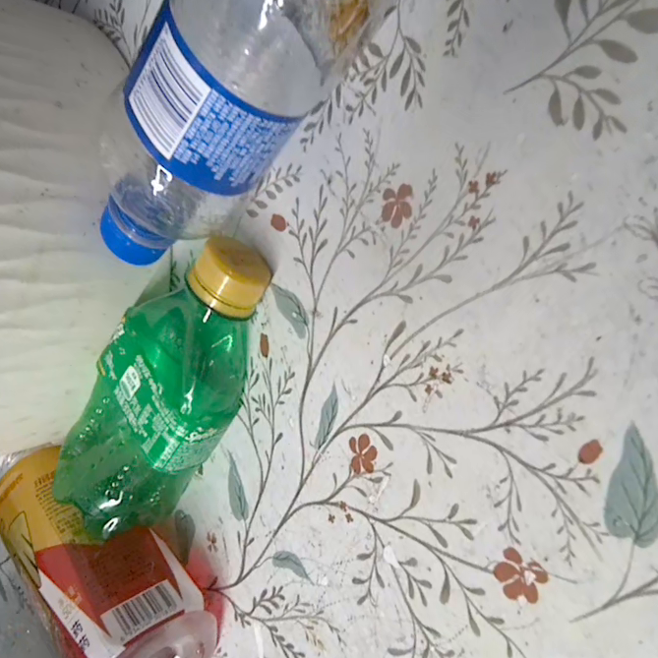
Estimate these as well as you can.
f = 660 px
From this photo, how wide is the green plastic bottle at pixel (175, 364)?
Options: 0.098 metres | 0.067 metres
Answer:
0.067 metres
